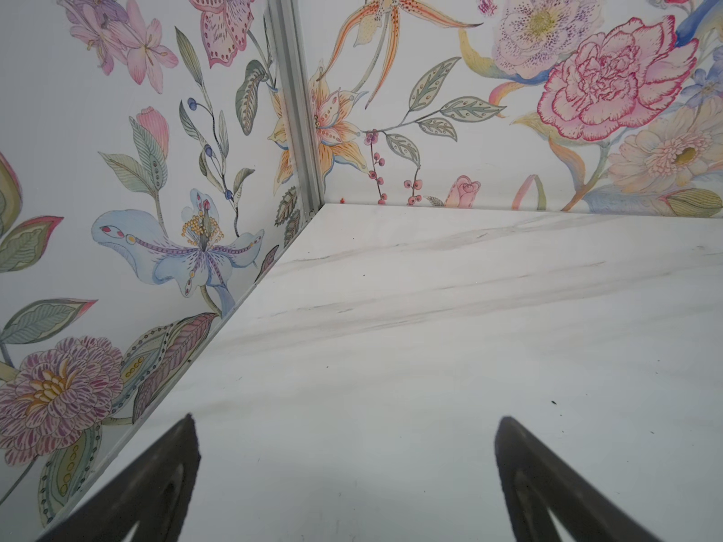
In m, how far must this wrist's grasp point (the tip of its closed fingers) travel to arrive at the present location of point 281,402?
0.173

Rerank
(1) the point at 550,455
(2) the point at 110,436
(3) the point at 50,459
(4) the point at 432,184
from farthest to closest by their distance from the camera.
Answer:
(4) the point at 432,184 → (2) the point at 110,436 → (3) the point at 50,459 → (1) the point at 550,455

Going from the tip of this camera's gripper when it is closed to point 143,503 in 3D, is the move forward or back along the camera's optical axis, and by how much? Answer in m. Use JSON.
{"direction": "back", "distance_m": 0.026}

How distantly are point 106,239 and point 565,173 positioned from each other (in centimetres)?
59.5

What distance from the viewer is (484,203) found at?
537 millimetres

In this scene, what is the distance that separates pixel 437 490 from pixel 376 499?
3.9cm

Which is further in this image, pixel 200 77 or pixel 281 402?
pixel 200 77

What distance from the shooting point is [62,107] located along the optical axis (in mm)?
218

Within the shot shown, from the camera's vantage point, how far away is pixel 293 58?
0.464m

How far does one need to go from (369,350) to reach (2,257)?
278 millimetres

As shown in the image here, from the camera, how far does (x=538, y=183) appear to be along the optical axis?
1.636 feet

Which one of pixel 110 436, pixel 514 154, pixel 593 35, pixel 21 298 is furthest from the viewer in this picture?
pixel 514 154

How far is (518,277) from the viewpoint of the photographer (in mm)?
357

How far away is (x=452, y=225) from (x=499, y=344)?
0.730 feet

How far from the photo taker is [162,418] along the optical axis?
0.798 feet

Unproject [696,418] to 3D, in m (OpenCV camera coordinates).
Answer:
(0.229, 0.095, 0.224)

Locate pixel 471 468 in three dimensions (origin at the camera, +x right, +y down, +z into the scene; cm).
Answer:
(7.1, 12.0, 20.5)

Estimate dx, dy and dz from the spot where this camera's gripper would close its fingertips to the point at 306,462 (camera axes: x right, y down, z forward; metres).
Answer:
(-0.033, 0.075, 0.118)

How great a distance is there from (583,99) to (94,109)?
566 mm

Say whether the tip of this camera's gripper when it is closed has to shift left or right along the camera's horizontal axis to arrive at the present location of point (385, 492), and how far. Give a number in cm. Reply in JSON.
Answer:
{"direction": "right", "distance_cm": 2.0}

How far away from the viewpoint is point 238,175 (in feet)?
1.349

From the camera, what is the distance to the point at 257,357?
286 millimetres

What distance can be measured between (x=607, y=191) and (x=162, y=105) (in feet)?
1.991

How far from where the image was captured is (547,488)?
2.95 inches

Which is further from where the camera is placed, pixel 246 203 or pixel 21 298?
pixel 246 203

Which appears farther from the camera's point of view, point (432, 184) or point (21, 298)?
point (432, 184)

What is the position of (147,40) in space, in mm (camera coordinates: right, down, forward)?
(-203, -204, 273)
